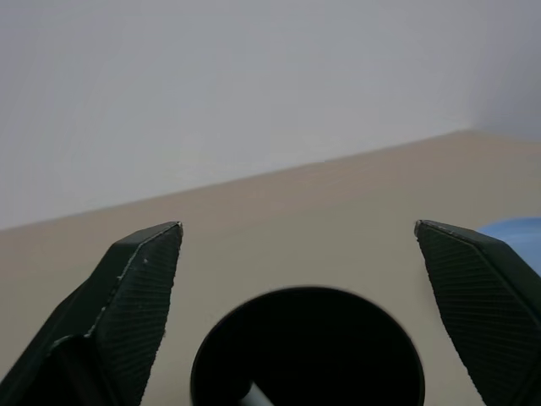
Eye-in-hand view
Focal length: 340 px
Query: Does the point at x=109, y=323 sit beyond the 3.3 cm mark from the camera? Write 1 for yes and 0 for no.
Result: 1
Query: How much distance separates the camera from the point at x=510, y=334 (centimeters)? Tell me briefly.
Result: Its depth is about 6.3 cm.
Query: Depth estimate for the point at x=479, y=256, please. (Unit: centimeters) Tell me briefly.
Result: Looks like 7.1 cm.
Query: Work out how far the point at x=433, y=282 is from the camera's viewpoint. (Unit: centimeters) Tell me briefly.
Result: Looks like 9.3 cm.
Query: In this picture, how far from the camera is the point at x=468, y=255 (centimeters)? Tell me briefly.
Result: Looks like 7.5 cm.
